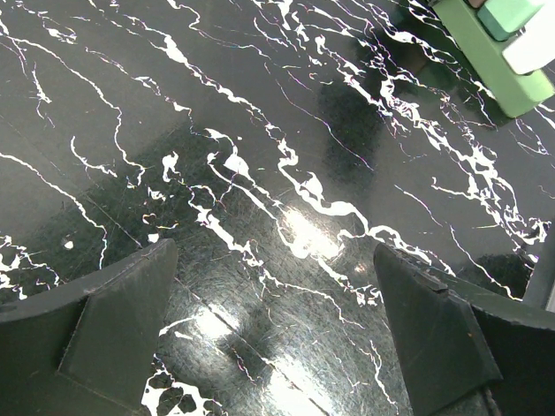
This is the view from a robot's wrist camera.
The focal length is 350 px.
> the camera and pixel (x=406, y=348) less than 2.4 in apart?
no
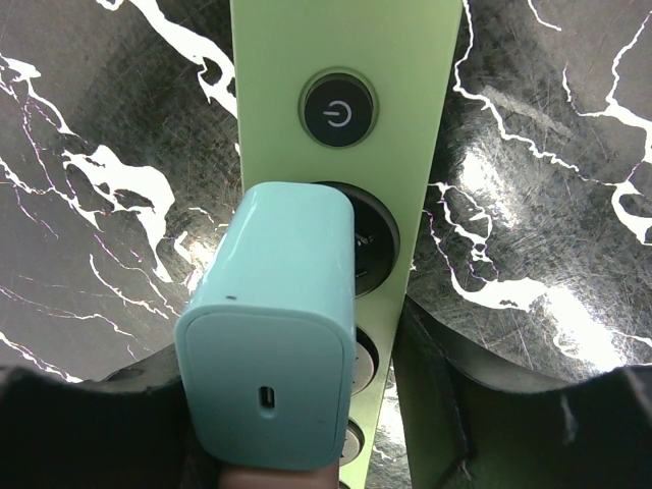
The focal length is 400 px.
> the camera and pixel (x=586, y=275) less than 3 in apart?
no
